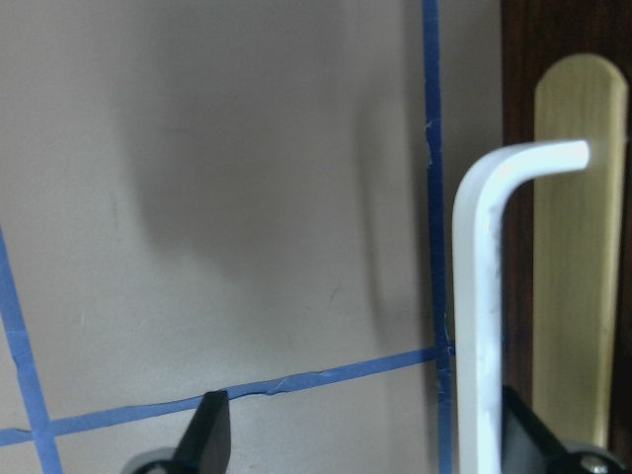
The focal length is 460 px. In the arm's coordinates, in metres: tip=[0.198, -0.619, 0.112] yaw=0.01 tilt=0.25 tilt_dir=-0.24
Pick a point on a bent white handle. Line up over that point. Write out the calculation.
Bent white handle: at (475, 296)
Spot straight below the gripper: (294, 303)
Offset right in the picture ≈ 0.033 m
Offset up in the picture ≈ 0.042 m
Picture right, in the arm's axes = (cos(yaw), sin(yaw)) = (cos(0.01), sin(0.01)) = (1.000, 0.010)
Picture up, in the arm's axes = (-sin(yaw), cos(yaw)) = (-0.010, 1.000)
Move = offset right × picture right + offset up × picture up = 0.033 × (1.000, 0.010) + 0.042 × (-0.010, 1.000) = (0.033, 0.042) m
Goal = tip + move = (0.198, -0.619) + (0.033, 0.042) = (0.231, -0.577) m
Distance to move = √(0.033² + 0.042²) = 0.053 m
Already lined up (within 0.02 m)? 0.053 ≥ 0.02, so no
